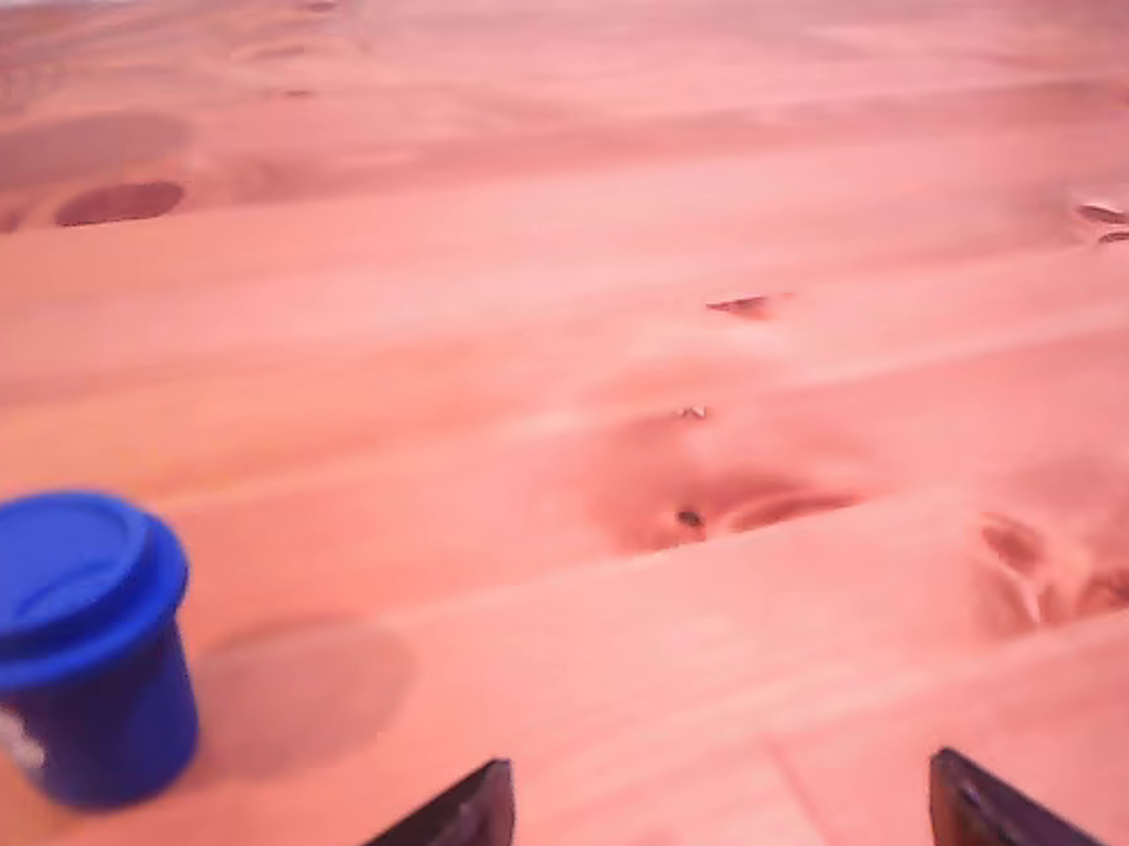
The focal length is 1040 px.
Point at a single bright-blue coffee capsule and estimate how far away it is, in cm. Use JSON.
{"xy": [65, 643], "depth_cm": 13.1}
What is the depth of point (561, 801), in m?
0.163
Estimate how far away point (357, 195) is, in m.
0.327
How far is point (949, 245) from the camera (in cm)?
32.4
